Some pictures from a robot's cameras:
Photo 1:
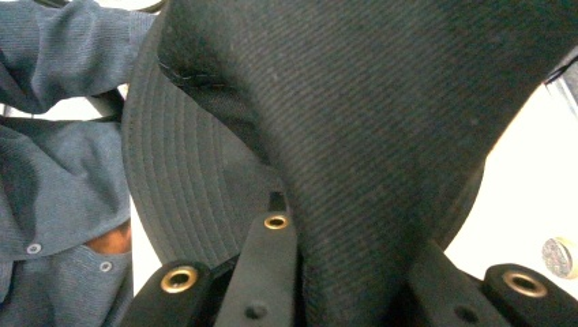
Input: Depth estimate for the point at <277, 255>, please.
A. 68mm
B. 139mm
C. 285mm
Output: A
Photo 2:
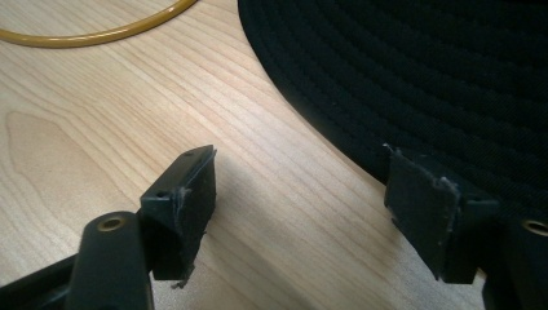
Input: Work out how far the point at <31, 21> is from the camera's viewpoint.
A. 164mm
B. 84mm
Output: A
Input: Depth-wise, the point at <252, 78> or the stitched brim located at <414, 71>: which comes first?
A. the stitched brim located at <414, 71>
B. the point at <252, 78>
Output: A
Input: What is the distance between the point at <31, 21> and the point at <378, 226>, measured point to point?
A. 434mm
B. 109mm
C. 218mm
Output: C
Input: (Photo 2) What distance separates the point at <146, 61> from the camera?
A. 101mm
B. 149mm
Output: B
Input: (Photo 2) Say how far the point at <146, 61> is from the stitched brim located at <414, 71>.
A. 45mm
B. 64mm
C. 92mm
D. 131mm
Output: D
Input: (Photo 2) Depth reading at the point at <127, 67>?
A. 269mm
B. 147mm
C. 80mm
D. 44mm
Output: B
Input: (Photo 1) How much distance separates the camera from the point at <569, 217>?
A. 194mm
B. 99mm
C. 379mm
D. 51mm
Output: C
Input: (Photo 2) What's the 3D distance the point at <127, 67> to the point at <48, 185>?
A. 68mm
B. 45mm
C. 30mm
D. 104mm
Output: A
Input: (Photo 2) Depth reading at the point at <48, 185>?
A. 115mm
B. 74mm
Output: A
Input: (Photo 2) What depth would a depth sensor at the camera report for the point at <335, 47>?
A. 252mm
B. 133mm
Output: B
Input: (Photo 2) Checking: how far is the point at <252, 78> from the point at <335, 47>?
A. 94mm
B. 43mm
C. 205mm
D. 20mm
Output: B
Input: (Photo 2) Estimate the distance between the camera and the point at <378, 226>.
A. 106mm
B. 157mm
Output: A
